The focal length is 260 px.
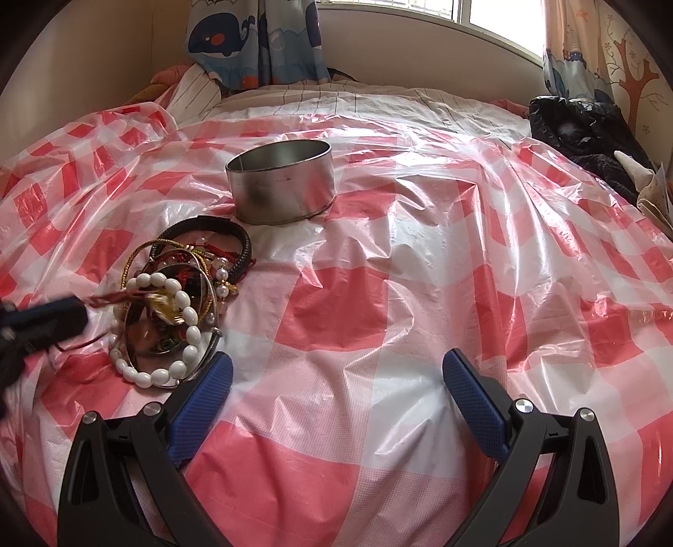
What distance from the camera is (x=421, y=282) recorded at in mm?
149

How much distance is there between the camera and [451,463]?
0.074m

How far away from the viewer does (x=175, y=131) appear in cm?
43.1

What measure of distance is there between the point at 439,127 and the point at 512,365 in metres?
0.631

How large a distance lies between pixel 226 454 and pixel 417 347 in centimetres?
9.9

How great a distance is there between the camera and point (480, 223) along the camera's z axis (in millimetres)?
157

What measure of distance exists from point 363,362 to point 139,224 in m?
0.214

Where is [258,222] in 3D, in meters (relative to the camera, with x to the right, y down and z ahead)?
(-0.065, -0.051, 0.206)

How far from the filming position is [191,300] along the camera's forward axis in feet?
0.433

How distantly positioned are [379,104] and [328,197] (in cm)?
58.5

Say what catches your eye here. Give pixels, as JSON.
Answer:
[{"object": "thin dark-red bracelet", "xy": [110, 298]}]

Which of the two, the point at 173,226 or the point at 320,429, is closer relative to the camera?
the point at 320,429

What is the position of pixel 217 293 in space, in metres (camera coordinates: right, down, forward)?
(-0.069, 0.006, 0.137)

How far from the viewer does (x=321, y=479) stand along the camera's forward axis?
7.4 centimetres

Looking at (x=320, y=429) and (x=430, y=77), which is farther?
(x=430, y=77)

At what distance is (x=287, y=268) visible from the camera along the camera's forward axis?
0.534ft

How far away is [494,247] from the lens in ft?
0.544

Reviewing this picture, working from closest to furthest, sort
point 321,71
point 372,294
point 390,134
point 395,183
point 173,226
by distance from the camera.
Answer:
1. point 372,294
2. point 173,226
3. point 395,183
4. point 390,134
5. point 321,71
